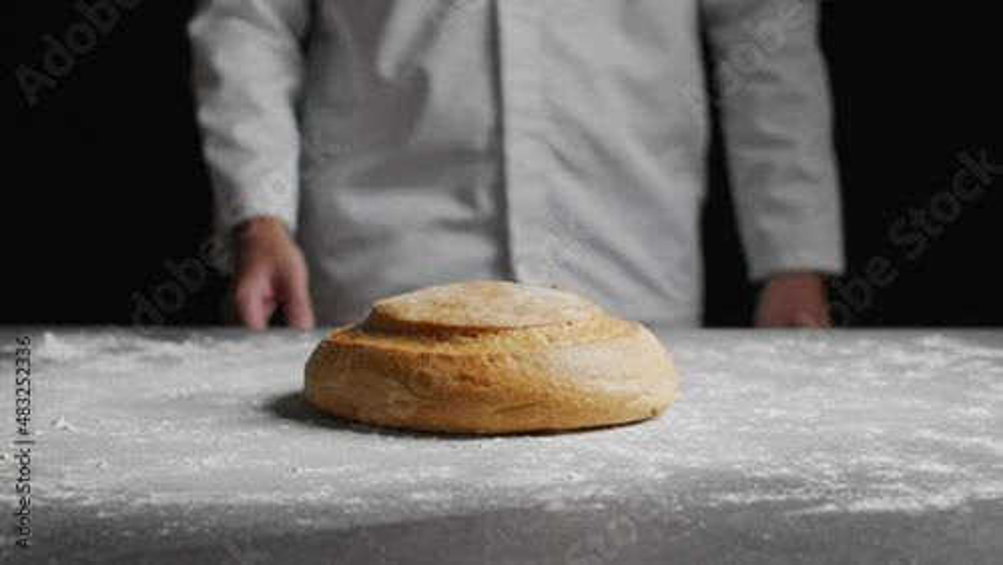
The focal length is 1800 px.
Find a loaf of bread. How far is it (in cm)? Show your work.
Pixel: (490, 361)
Edges: (309, 361), (675, 369)
Size in pixels = √((675 − 309)² + (369 − 361)²) = 366 px
Real size ≈ 26.0 cm
Distance from the camera = focal length × real size / size in pixels = 1800 × 26.0 / 366 = 127.9 cm
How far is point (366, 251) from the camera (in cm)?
183.4
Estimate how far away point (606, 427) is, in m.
1.294
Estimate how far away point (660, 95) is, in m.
1.861
